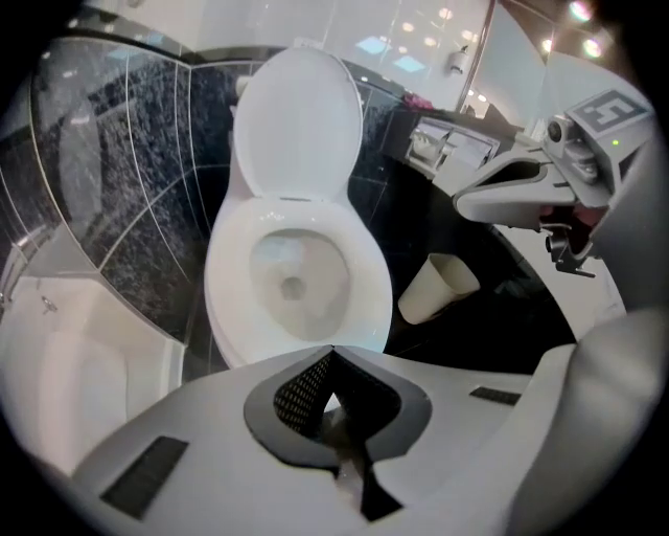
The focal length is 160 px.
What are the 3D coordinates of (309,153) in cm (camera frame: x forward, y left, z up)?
(39.5, 6.2, 32.2)

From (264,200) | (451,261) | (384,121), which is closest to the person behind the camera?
(264,200)

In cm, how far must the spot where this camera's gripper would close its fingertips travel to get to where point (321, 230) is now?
35.4

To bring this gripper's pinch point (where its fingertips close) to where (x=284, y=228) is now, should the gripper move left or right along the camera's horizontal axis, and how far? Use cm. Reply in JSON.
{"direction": "left", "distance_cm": 13.3}

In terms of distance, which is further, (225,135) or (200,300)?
(200,300)

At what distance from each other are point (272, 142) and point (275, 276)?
394 millimetres

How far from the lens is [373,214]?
3.012 feet

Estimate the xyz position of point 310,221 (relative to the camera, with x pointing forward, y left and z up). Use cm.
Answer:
(42.5, 5.7, 12.2)

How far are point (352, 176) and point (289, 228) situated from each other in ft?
1.646

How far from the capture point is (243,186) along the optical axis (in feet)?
1.364

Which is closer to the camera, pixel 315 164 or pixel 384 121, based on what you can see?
pixel 315 164

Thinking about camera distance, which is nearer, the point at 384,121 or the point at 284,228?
the point at 284,228

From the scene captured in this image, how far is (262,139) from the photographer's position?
0.336 meters

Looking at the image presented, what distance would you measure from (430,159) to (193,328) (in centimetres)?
105.2

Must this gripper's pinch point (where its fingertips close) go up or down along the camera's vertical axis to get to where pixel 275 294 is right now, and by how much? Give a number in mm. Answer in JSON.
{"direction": "down", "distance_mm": 36}

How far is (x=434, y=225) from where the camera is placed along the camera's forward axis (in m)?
0.788

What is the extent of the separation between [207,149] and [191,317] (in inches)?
26.93

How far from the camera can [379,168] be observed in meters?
0.703

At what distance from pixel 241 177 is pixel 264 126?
0.154 metres

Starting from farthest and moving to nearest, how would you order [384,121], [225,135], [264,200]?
[384,121]
[225,135]
[264,200]

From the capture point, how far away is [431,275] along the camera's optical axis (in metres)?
0.554

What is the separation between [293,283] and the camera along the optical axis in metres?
0.515

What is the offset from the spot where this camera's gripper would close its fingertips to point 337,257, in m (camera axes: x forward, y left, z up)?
(0.317, -0.007, 0.077)

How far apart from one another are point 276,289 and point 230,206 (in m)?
0.283

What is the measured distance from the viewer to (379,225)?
0.997 metres

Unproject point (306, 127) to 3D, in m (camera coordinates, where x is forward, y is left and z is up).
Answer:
(0.350, 0.068, 0.381)

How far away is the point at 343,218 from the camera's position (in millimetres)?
430
